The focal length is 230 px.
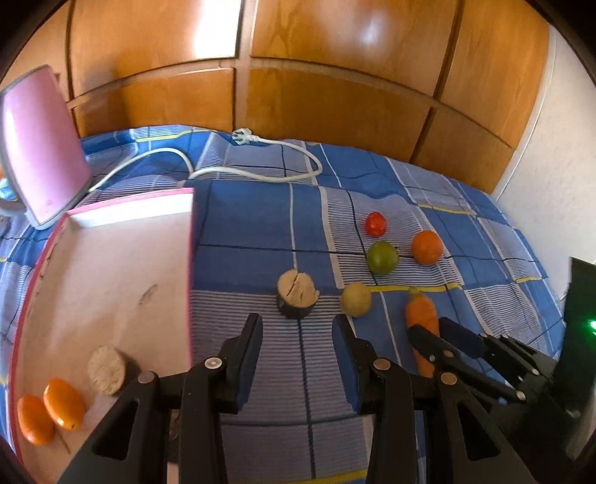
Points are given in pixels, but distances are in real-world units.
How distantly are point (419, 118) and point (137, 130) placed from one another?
0.564 meters

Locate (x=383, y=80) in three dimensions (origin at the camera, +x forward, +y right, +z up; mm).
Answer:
(307, 163, 333)

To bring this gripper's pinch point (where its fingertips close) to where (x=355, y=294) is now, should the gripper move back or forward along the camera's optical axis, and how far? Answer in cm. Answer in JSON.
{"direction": "forward", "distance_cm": 4.9}

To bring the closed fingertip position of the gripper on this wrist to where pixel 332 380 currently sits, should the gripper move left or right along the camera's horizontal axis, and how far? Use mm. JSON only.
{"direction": "right", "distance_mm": 26}

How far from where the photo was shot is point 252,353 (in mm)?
90

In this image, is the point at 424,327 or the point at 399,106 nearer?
the point at 424,327

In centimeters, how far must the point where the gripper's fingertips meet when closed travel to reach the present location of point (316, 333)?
5.1

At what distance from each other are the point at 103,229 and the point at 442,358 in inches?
13.37

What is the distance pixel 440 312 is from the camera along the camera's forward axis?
0.199 m

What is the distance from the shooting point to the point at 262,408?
0.417ft

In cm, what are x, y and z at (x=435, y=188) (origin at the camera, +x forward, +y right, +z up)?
(37.6, 27.5, 14.0)

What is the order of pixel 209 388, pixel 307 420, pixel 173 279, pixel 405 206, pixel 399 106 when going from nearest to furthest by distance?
pixel 209 388
pixel 307 420
pixel 173 279
pixel 405 206
pixel 399 106

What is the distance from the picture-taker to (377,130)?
1.276 ft

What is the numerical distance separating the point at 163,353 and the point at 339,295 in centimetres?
15.3

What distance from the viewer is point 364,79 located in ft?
1.008

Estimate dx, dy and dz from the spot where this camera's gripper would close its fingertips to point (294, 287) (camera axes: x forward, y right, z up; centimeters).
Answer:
(4.0, -0.1, 1.4)

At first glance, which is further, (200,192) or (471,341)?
(200,192)

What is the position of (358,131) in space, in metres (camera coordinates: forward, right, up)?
(0.391, 0.124, 0.253)

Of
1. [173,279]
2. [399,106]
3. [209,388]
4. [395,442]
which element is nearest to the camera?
[395,442]

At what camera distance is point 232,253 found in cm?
21.1

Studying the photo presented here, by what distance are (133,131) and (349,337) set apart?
47.4 cm

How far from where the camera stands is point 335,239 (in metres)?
0.245

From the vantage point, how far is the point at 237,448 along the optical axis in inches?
4.12

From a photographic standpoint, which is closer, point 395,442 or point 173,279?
point 395,442

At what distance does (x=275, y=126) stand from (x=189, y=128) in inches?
6.39

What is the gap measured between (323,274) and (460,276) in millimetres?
186

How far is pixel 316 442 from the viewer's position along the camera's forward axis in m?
0.114
